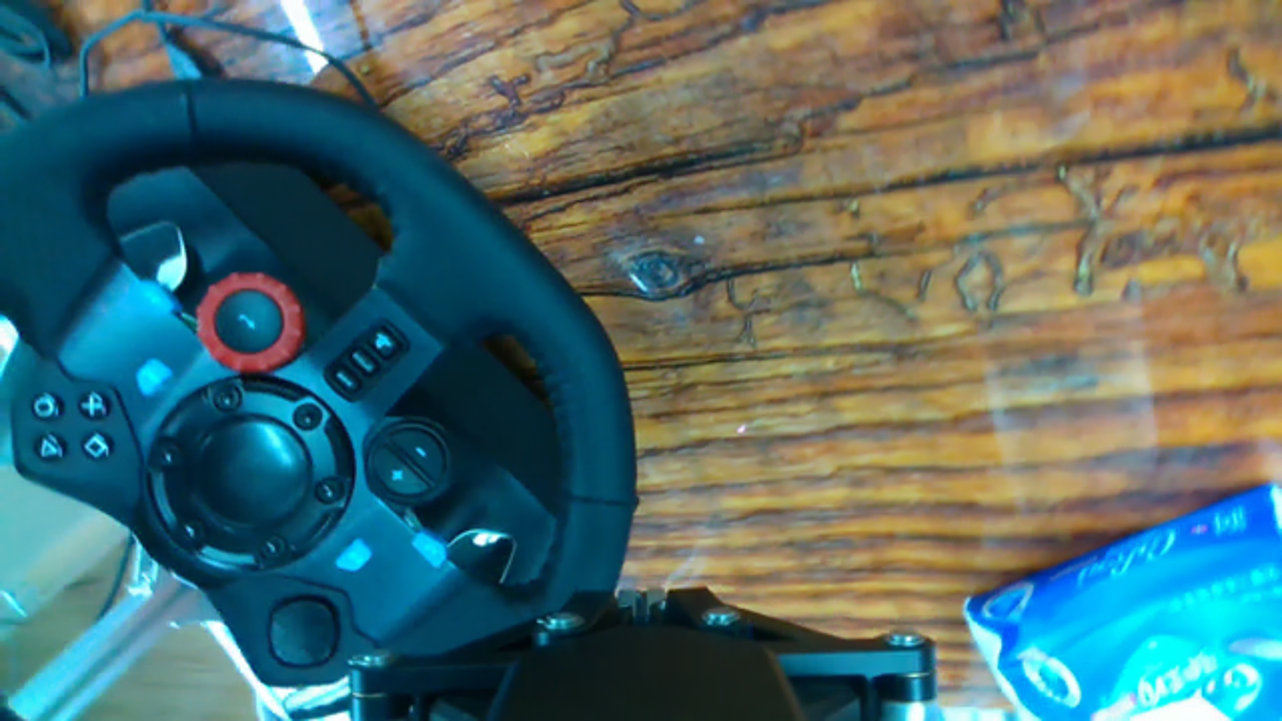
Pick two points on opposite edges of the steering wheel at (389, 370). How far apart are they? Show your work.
Physical span ≈ 20.9 cm
Opposite edges: (15, 403), (613, 351)
Apparent span = sqrt((613 - 15)^2 + (403 - 351)^2) = 600 px
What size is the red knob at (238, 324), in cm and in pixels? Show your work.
Physical span ≈ 3.6 cm
Opposite edges: (198, 330), (303, 315)
Apparent span = sqrt((303 - 198)^2 + (330 - 315)^2) = 106 px
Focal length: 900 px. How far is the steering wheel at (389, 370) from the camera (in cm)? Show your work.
Depth = focal length * physical span / apparent span = 900 * 20.9 / 600 = 31.4 cm
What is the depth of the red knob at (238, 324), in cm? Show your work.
Depth = focal length * physical span / apparent span = 900 * 3.6 / 106 = 30.6 cm
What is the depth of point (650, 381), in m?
0.456
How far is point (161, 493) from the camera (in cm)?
32.6
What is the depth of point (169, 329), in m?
0.325
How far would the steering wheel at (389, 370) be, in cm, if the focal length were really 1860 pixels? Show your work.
Depth = focal length * physical span / apparent span = 1860 * 20.9 / 600 = 64.8 cm
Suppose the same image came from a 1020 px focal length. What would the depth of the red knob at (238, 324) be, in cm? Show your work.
Depth = focal length * physical span / apparent span = 1020 * 3.6 / 106 = 34.6 cm
